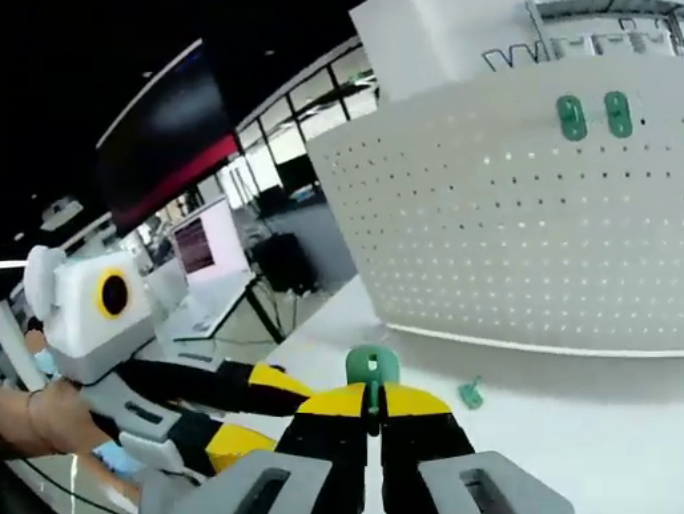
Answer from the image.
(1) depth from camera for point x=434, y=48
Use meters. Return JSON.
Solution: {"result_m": 1.916}
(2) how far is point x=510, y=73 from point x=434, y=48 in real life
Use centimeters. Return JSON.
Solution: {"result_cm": 249.6}
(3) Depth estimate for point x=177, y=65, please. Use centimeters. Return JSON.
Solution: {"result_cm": 50.5}
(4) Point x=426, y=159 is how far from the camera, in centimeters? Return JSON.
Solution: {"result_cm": 30.8}
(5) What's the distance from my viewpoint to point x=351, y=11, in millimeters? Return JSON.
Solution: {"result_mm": 2126}
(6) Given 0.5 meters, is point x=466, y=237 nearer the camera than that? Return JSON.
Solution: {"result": true}
